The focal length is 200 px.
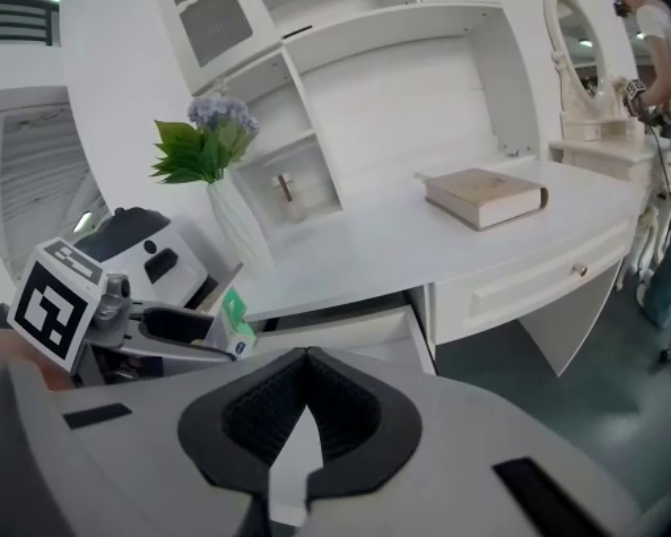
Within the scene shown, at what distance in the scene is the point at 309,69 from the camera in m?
0.499

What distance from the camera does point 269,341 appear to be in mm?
425

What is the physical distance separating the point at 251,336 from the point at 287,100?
786mm

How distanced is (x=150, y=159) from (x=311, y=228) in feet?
2.984

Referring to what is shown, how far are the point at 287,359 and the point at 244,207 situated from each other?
1.113ft

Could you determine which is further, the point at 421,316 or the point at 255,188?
the point at 255,188

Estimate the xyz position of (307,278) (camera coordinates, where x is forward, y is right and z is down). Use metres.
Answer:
(0.343, -0.049, 0.018)

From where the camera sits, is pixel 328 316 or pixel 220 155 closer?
pixel 220 155

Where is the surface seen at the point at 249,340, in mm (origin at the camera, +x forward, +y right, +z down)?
(167, -76, 66)

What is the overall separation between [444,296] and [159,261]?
2.739ft

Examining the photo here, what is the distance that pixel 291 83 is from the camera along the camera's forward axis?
0.529 metres

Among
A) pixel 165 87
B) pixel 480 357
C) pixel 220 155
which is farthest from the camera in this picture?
pixel 165 87

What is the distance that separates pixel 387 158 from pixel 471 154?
1.176 feet

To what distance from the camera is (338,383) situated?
0.263 ft

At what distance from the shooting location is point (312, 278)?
0.337 meters

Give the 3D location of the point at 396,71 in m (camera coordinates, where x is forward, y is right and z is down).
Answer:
(0.511, 0.241, -0.691)

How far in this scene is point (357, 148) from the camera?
66.3 cm

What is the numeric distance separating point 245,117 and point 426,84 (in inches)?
26.93

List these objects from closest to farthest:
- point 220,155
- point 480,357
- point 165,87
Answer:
point 220,155 → point 480,357 → point 165,87

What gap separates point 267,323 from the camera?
1.706 feet

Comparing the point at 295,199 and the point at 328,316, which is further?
the point at 295,199

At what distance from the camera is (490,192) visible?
0.918 ft

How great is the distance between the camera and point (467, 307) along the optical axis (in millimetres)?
285
